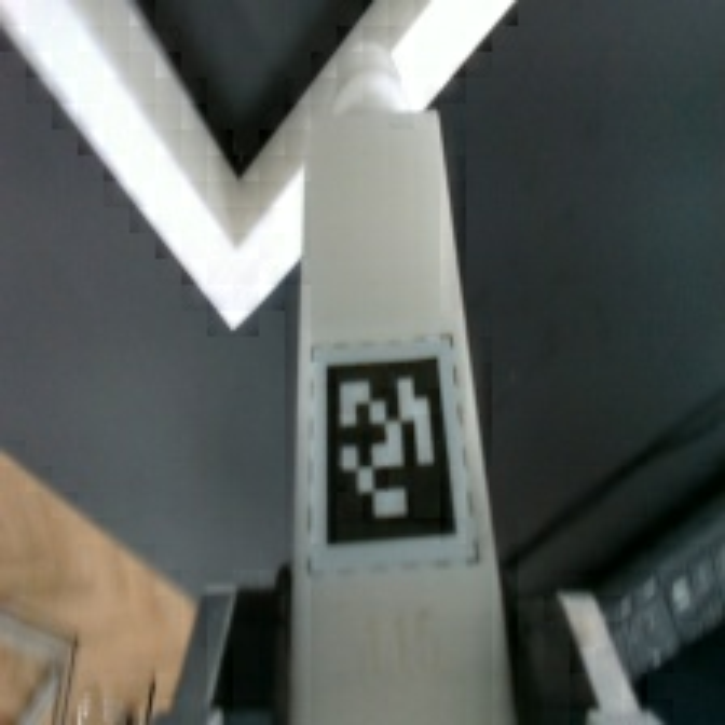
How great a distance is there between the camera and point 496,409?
1.117ft

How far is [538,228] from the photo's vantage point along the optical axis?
28.1 cm

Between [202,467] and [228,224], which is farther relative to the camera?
[202,467]

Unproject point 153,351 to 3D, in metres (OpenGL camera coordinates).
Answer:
(-0.117, 0.002, -0.281)

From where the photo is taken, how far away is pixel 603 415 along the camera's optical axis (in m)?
0.361

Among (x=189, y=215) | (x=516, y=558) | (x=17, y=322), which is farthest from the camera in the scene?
(x=516, y=558)

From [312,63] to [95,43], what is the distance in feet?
0.279

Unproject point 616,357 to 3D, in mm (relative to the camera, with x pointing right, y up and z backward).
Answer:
(163, 0, -337)

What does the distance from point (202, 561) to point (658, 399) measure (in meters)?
0.331

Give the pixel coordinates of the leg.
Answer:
[390, 390]

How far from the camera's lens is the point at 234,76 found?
0.223 m

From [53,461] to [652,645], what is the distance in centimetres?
49.5

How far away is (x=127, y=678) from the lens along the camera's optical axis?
169.6cm

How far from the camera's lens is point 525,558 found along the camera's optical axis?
0.428 m

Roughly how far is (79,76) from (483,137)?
0.175 meters

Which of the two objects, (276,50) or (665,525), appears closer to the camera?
(276,50)

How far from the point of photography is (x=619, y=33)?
0.786 ft

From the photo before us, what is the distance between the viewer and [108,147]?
0.639 ft
